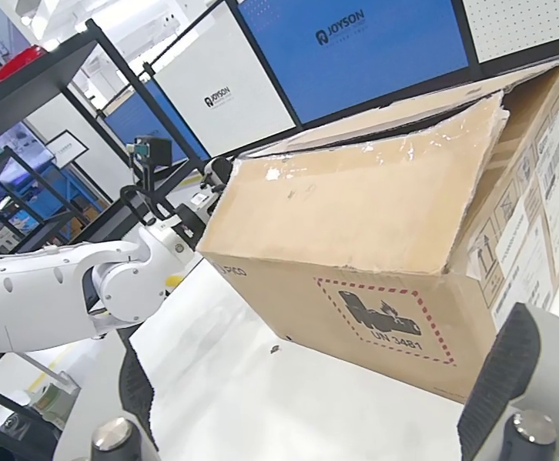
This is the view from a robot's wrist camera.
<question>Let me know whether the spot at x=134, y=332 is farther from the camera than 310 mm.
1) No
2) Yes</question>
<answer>2)</answer>
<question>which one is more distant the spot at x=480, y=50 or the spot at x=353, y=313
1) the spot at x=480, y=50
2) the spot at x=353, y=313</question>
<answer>1)</answer>
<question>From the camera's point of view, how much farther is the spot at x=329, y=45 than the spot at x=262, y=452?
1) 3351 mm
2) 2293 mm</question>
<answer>2)</answer>
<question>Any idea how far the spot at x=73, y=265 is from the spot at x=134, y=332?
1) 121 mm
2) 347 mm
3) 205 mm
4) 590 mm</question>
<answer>2)</answer>
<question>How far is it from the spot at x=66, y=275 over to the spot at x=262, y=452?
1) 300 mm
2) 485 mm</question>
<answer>1)</answer>
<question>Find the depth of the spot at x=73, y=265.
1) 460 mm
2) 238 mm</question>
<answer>1)</answer>
